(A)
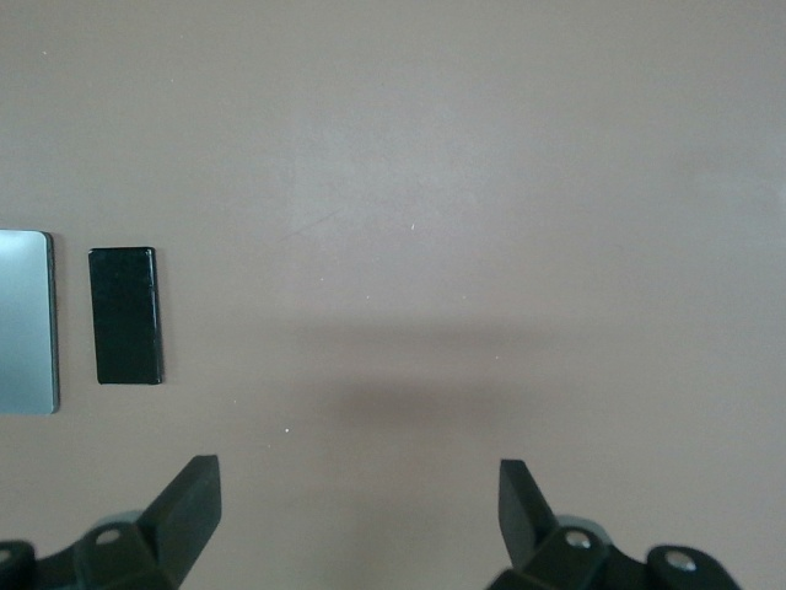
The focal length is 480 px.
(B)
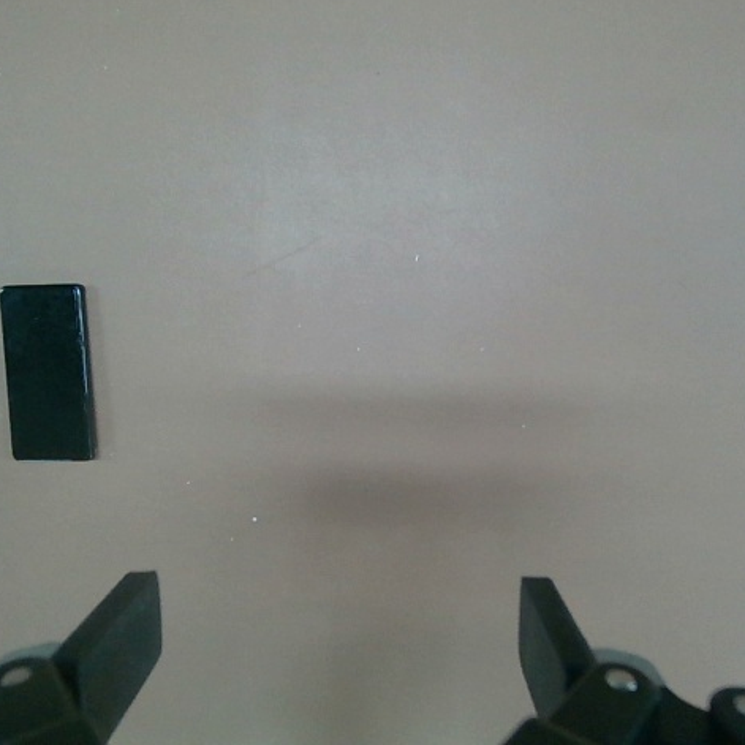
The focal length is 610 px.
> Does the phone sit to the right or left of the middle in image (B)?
left
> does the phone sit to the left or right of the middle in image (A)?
left
